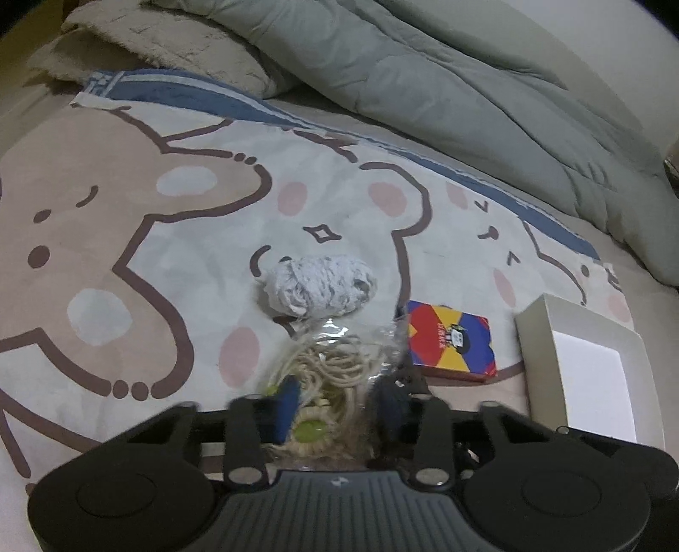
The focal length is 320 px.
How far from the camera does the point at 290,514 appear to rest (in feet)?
0.17

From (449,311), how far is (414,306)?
0.04 meters

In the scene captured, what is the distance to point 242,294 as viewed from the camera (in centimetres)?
24.2

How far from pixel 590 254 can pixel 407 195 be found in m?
0.45

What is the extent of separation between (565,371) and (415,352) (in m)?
0.22

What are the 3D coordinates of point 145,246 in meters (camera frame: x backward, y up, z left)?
(-0.233, 0.056, 0.167)

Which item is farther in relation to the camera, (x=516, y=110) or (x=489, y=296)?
(x=516, y=110)

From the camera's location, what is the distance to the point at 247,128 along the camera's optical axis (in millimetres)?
334

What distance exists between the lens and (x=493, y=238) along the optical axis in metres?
0.36

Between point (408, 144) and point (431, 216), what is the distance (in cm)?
22.9

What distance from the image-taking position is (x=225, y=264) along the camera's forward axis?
0.25m

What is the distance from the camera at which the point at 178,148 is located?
29.3 cm

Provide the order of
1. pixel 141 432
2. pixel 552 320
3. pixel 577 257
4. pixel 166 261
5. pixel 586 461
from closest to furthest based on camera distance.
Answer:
pixel 586 461 → pixel 141 432 → pixel 166 261 → pixel 552 320 → pixel 577 257

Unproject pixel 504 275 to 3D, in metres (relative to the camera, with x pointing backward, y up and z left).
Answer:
(-0.346, 0.042, -0.200)

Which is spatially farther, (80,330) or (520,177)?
(520,177)

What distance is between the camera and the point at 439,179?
36.7 centimetres

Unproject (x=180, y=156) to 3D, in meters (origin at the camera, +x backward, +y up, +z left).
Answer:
(-0.290, 0.171, 0.175)

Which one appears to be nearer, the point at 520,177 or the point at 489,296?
the point at 489,296

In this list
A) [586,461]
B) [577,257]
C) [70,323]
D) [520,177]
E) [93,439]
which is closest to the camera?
[586,461]

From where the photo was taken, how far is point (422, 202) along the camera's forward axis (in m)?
0.35

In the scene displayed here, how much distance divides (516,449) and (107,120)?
0.48 metres

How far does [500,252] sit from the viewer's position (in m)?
0.36

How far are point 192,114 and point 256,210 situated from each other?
19.2cm
